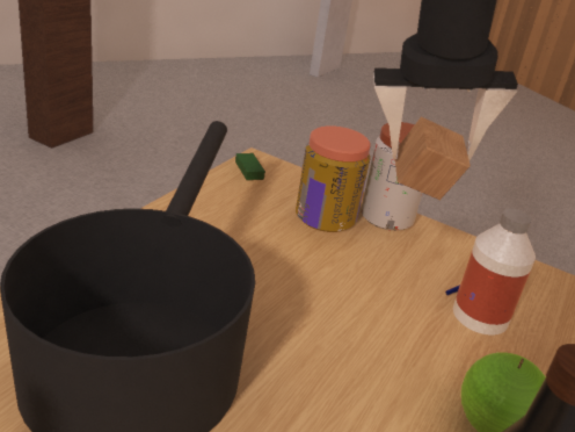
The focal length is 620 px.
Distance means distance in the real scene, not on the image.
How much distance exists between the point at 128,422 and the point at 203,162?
0.291 m

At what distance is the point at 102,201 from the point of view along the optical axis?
2081mm

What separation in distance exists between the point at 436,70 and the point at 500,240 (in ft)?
0.839

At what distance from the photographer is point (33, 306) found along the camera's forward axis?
22.58 inches

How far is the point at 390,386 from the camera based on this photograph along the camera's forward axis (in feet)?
2.007

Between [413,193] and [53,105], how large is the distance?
5.858ft

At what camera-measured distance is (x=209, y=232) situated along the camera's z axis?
603 mm

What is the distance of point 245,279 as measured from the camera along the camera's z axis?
0.569 meters

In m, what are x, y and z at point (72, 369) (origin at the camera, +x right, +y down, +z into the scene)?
(-0.151, 0.108, 0.452)

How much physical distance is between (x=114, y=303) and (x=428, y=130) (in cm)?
36.1

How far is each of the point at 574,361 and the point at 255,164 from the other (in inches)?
26.10

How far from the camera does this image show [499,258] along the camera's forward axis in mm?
649

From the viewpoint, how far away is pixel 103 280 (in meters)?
0.635

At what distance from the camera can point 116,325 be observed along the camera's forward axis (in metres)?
0.630

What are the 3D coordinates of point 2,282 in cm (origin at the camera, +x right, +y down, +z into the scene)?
(-21.8, 5.1, 49.6)

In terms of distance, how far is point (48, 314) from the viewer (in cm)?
60.0

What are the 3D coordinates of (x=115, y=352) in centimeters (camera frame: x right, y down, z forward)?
(-16.1, 12.7, 60.0)
